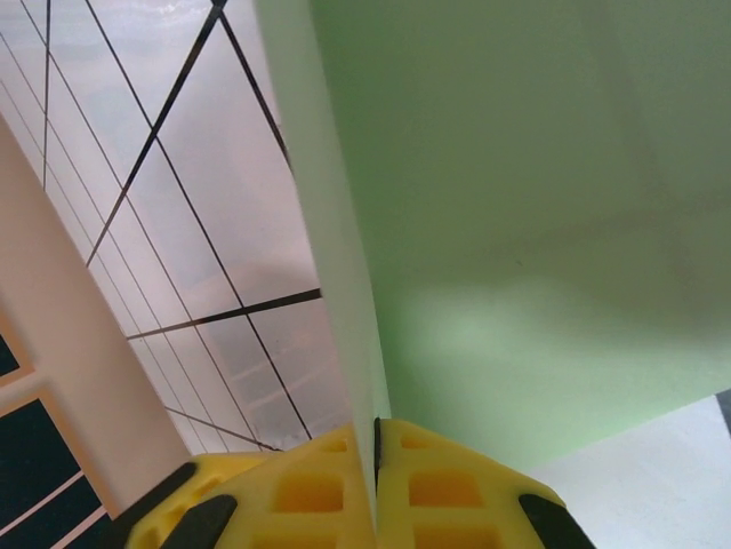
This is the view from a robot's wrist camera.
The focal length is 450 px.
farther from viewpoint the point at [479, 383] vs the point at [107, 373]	the point at [107, 373]
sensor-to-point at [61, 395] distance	549 mm
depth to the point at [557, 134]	86 mm
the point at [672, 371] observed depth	90 mm
